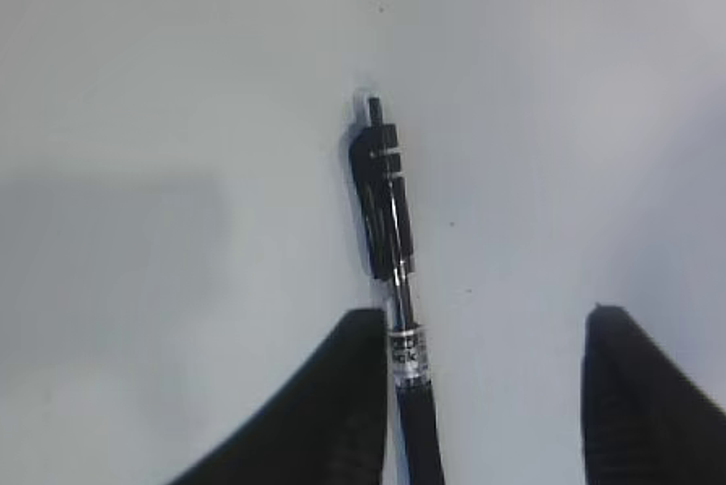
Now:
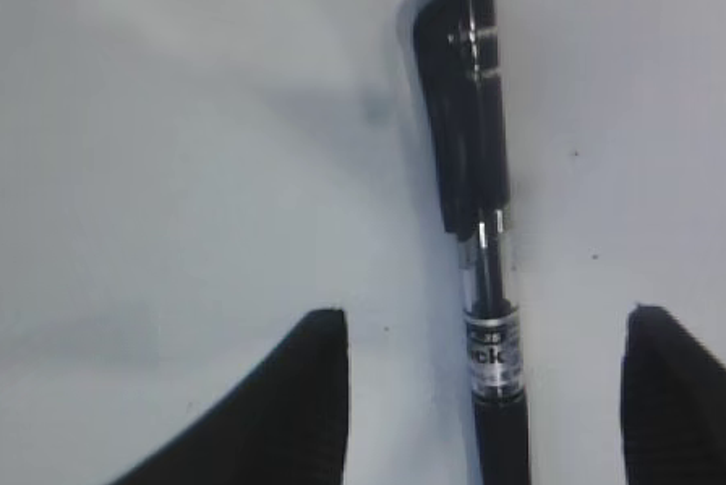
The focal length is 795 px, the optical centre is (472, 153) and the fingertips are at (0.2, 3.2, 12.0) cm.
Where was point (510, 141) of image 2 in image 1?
[411, 216]
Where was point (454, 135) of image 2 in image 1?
[377, 210]
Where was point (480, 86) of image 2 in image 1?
[391, 182]
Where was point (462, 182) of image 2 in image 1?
[383, 241]
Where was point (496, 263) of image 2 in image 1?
[407, 294]
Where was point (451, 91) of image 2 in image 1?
[373, 184]
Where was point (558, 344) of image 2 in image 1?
[449, 352]
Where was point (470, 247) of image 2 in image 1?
[389, 285]
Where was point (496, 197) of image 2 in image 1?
[405, 250]
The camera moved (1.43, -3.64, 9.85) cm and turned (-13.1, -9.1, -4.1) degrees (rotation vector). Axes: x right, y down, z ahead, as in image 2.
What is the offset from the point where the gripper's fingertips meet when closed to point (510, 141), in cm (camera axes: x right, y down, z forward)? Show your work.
Same point in image 1: (411, 216)
Lens distortion: small
Without the rotation = (411, 216) rotated by (13.1, 9.1, 4.1) degrees = (540, 33)
Shift in y = 33 - 141 = -108 px
Pixels from centre = 33 - 153 = -120 px
Depth = (focal length * move down - pixels from centre * move ahead) / shift = (795 * (-3.64) - (-120) * 9.85) / (-108) = (-2893.8 - (-1182)) / (-108) = -1711.8 / (-108) = 15.8 cm
Right of the camera = (x - centre x) * depth / focal length = (510 - 472) * 15.8 / 795 = 0.8 cm
Down from the camera = (y - centre y) * depth / focal length = (141 - 153) * 15.8 / 795 = -0.2 cm
Offset = (right, down, depth) - fingertips = (0.8, -0.2, 15.8) - (0.2, 3.2, 12.0) = (0.6, -3.4, 3.8) cm
Would the fingertips close on that exact spot? no
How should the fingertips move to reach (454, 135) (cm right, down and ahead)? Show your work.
Same point in image 1: (377, 210)
Lens distortion: small
Without the rotation = (377, 210) rotated by (13.1, 9.1, 4.1) degrees = (507, 25)
Shift in y = 25 - 135 = -110 px
Pixels from centre = 25 - 153 = -128 px
Depth = (focal length * move down - pixels from centre * move ahead) / shift = (795 * (-3.64) - (-128) * 9.85) / (-110) = (-2893.8 - (-1260.8)) / (-110) = -1633 / (-110) = 14.8 cm
Right of the camera = (x - centre x) * depth / focal length = (454 - 472) * 14.8 / 795 = -0.3 cm
Down from the camera = (y - centre y) * depth / focal length = (135 - 153) * 14.8 / 795 = -0.3 cm
Offset = (right, down, depth) - fingertips = (-0.3, -0.3, 14.8) - (0.2, 3.2, 12.0) = (-0.5, -3.5, 2.8) cm
Would the fingertips close on that exact spot? no
